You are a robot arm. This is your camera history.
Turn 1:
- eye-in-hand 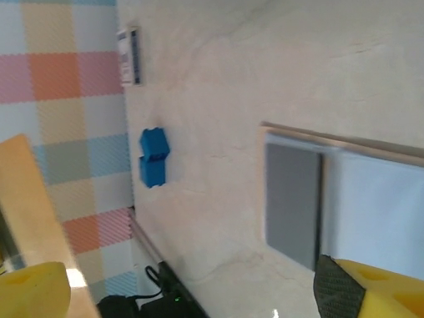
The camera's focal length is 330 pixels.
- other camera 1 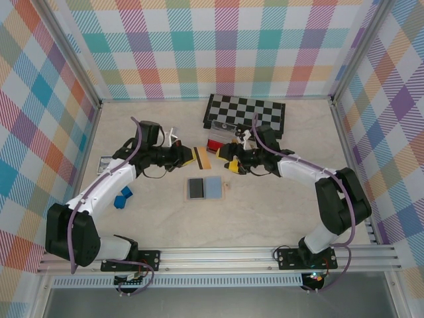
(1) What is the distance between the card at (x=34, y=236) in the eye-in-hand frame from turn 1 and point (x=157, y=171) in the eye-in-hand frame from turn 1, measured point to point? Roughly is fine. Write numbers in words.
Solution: Thirty-seven centimetres
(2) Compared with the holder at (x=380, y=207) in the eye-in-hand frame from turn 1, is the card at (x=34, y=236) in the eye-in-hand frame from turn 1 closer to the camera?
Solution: Yep
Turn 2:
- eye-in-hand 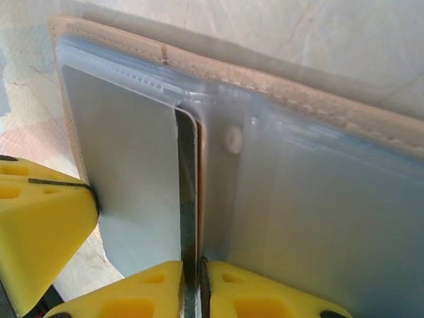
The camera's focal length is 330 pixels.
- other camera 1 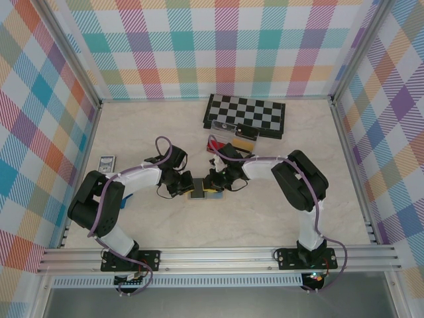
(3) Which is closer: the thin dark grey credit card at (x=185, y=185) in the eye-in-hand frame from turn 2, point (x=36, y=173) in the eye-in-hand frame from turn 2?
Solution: The thin dark grey credit card at (x=185, y=185) in the eye-in-hand frame from turn 2
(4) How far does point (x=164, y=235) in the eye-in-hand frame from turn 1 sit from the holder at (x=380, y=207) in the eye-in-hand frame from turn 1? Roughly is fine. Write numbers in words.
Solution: Forty-one centimetres
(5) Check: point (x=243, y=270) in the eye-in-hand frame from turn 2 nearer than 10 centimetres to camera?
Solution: Yep
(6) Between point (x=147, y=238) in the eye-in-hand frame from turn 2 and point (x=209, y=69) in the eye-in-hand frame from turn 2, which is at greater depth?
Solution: Point (x=147, y=238) in the eye-in-hand frame from turn 2
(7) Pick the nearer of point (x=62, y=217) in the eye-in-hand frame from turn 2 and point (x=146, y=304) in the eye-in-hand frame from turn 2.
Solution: Point (x=146, y=304) in the eye-in-hand frame from turn 2
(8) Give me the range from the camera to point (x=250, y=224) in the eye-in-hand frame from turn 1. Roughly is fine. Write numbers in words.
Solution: Thirty-two centimetres
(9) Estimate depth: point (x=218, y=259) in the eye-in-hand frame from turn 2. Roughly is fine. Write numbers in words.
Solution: Nine centimetres
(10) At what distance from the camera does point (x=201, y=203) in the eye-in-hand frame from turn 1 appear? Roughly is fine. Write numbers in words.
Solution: Forty-one centimetres
